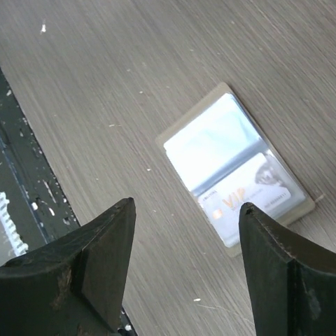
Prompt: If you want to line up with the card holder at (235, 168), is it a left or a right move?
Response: Right

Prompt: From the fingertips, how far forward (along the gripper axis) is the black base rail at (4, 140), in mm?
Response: 250 millimeters

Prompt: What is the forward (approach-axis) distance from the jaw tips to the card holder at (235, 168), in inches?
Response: 4.8 inches

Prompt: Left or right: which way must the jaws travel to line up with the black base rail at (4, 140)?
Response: Left

